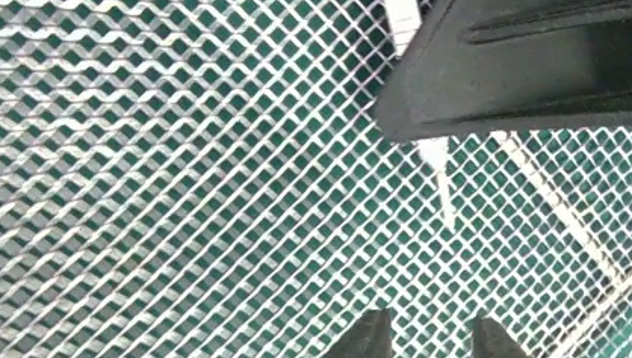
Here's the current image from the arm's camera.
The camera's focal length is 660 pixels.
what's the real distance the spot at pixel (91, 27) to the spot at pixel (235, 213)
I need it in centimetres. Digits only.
6
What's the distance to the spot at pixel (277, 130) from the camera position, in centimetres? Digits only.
19
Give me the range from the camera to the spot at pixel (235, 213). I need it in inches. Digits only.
8
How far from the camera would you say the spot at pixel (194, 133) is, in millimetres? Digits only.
187
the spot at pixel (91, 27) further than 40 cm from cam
nope
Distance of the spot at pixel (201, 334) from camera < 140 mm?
nope
